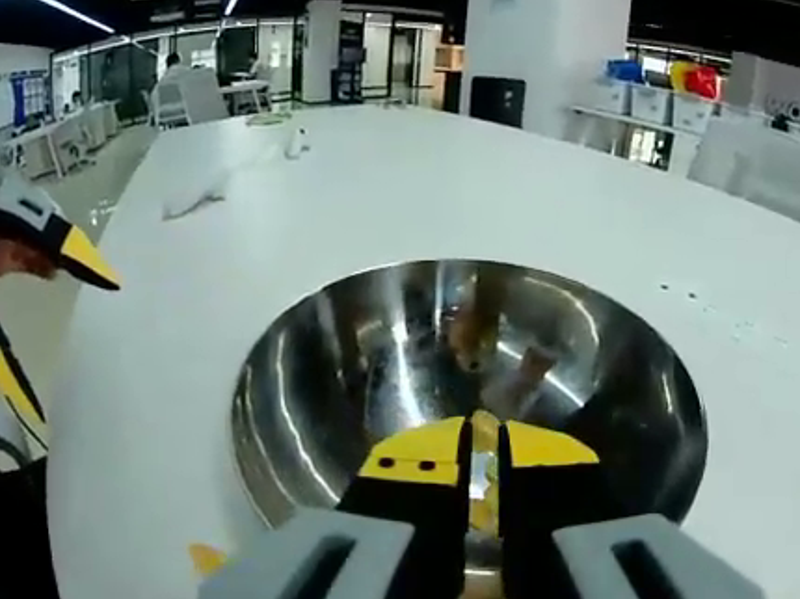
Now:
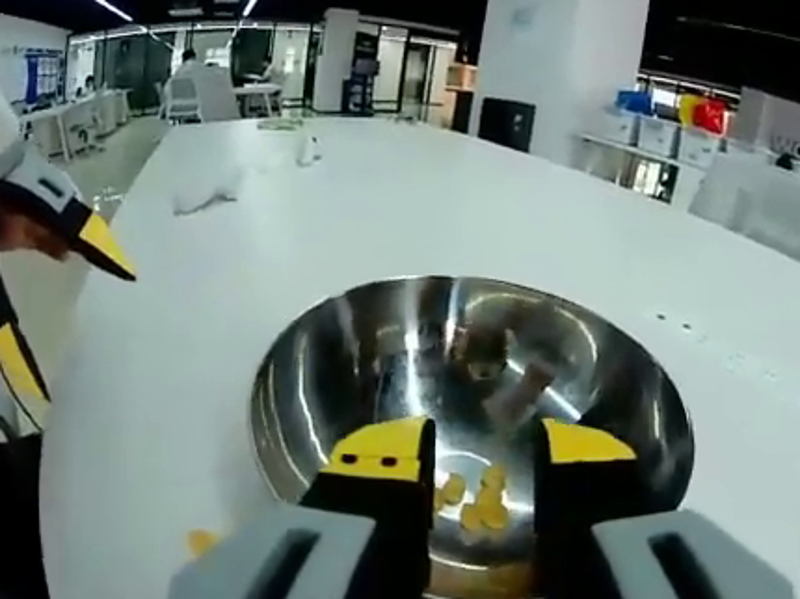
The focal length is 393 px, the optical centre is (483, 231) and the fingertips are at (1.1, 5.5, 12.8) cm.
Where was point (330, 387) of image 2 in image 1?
[311, 388]
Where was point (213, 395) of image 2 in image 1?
[204, 399]
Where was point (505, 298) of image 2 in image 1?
[496, 279]
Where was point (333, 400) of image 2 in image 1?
[316, 401]
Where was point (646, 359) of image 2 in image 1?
[653, 338]
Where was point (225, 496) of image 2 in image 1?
[224, 502]
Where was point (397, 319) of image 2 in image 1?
[382, 309]
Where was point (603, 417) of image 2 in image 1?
[606, 404]
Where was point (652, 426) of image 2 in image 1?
[665, 408]
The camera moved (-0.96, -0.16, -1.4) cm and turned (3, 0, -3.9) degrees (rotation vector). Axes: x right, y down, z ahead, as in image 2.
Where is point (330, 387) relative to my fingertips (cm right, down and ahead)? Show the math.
In image 1: (311, 388)
Lens distortion: too large to triangulate
Depth by eye ≈ 17.7 cm
Right of the camera ≈ -7.8 cm
Down from the camera ≈ 7.9 cm
Offset = (right, down, depth) - fingertips = (-7.8, 7.9, 17.7) - (1.1, 5.5, 12.8) = (-8.9, 2.4, 4.9) cm
Would closing now pinch that exact spot? no
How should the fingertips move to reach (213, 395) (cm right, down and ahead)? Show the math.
In image 1: (204, 399)
Lens distortion: too large to triangulate
Depth by eye ≈ 21.4 cm
Right of the camera ≈ -19.5 cm
Down from the camera ≈ 11.8 cm
Offset = (right, down, depth) - fingertips = (-19.5, 11.8, 21.4) - (1.1, 5.5, 12.8) = (-20.6, 6.3, 8.6) cm
Would closing now pinch that exact spot? no
